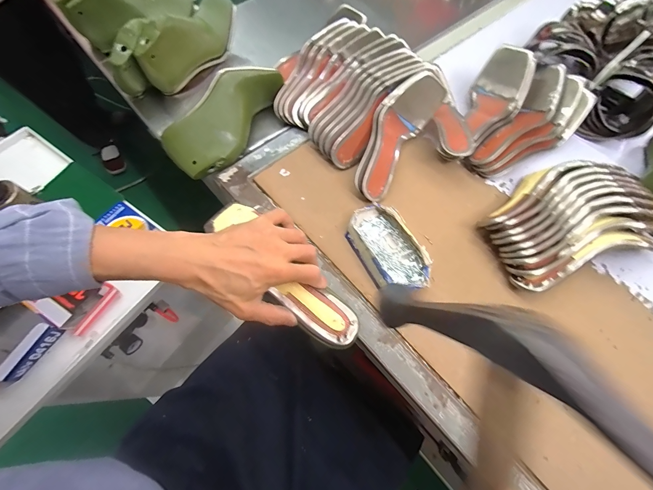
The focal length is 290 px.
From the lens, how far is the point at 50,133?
123.2cm

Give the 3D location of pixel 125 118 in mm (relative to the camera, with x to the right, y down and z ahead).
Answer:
(-1018, -640, 1456)

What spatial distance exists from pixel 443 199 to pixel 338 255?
199 mm

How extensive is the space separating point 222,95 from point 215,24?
0.246 meters

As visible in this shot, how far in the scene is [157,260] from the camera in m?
0.258

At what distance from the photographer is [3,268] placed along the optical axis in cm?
22.1

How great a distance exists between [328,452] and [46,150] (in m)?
0.877

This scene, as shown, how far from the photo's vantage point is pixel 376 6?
89.0 cm

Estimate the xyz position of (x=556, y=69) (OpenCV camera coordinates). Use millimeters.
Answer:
(375, -286, 469)

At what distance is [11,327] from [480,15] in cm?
108.9

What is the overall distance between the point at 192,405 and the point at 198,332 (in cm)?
37.1

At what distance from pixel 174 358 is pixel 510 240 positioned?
83.1 cm

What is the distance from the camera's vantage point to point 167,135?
17.53 inches

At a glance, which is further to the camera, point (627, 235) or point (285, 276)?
point (627, 235)

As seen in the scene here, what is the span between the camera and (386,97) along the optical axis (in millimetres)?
470

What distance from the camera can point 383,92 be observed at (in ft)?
1.559

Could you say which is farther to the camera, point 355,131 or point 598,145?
point 598,145

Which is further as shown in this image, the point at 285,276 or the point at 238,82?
the point at 238,82

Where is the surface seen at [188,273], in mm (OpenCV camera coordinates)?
(-127, 26, 265)

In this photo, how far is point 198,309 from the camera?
2.691 ft

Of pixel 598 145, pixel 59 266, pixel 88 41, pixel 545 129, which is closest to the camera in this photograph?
pixel 59 266

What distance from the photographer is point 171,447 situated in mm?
431

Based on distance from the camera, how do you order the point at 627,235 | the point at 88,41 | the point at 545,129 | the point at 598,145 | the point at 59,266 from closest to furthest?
the point at 59,266 → the point at 627,235 → the point at 545,129 → the point at 598,145 → the point at 88,41
